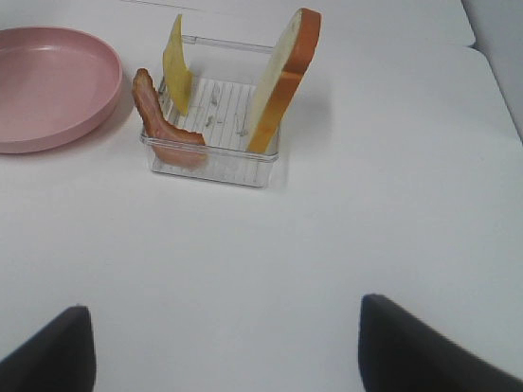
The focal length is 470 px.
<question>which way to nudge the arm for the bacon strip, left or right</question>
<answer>left</answer>
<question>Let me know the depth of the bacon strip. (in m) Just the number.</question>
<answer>0.453</answer>
